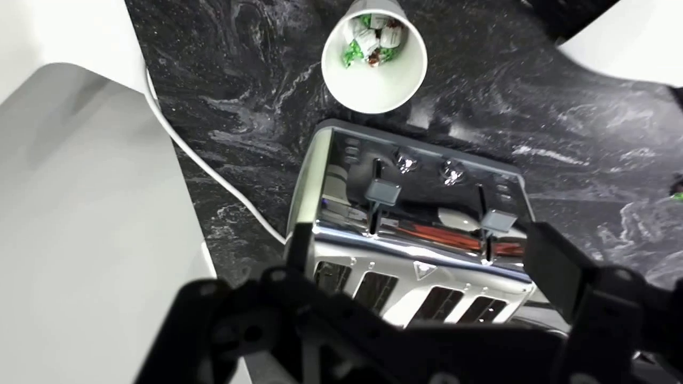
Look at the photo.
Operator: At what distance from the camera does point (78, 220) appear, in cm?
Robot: About 75.4 centimetres.
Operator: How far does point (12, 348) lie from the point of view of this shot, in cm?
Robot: About 60.1 centimetres.
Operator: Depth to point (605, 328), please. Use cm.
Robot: About 8.6 centimetres.
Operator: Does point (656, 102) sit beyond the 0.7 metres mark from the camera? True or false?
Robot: False.
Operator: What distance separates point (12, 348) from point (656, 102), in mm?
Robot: About 941 millimetres.
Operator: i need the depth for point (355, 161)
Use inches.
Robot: About 17.6 inches.
